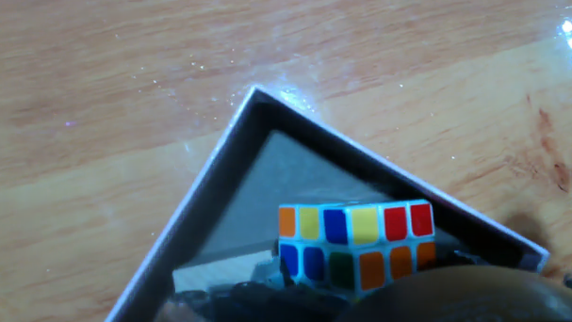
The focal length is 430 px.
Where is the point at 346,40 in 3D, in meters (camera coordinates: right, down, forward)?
(0.038, -0.076, 0.269)

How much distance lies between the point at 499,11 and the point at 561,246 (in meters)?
0.148

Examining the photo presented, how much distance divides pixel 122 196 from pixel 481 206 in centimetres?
22.1

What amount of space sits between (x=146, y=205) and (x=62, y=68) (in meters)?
0.104

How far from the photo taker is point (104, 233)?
0.880 feet

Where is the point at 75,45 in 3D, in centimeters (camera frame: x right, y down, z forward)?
(-13.5, -7.4, 27.7)

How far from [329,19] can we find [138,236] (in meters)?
0.182

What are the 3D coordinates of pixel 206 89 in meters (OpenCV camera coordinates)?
(-0.050, -0.045, 0.271)

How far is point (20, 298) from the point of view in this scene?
26.8 cm

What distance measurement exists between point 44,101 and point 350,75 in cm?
19.5

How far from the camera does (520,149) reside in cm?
26.1

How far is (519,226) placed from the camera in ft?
0.845

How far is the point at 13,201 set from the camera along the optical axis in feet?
0.892

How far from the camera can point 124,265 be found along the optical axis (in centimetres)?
26.6

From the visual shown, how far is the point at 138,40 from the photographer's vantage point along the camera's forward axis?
10.85 inches

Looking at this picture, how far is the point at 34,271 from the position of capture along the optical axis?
0.268 metres

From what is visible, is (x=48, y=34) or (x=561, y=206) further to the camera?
(x=48, y=34)

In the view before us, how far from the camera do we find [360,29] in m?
0.270

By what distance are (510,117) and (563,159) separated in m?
0.040
